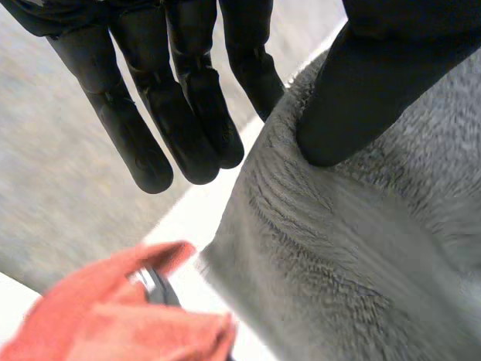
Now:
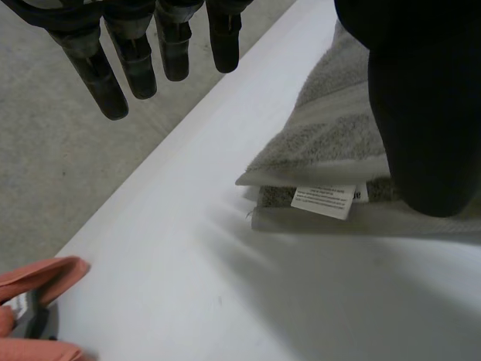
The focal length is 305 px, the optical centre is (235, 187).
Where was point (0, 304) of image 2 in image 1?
[126, 277]
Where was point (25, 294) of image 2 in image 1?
[146, 270]
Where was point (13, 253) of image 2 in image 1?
[110, 237]
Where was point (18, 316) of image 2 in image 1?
[147, 289]
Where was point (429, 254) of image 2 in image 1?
out of view
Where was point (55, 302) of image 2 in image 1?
[165, 280]
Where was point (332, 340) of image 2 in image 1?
out of view
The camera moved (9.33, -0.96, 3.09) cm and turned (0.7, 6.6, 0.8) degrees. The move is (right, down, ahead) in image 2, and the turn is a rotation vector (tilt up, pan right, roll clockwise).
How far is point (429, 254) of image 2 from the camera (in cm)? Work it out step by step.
Match in image 1: out of view, so can't triangulate
Depth by eye ~ 14.9 cm
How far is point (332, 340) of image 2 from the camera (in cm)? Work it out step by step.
Match in image 1: out of view, so can't triangulate
Depth by eye ~ 15.1 cm
